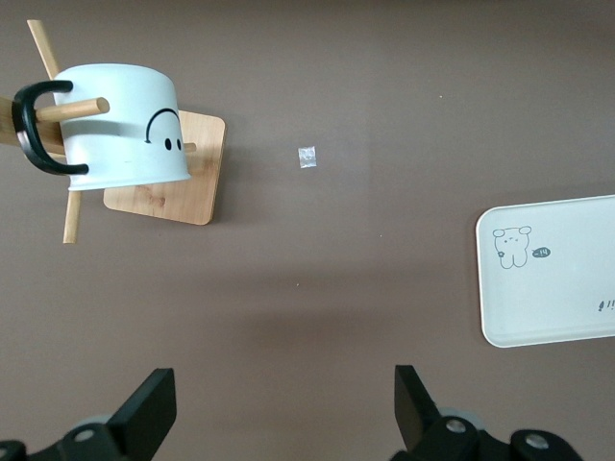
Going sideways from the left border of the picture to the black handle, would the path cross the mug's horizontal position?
no
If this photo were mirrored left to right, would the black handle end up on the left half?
no
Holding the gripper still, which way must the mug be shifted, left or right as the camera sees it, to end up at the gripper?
right
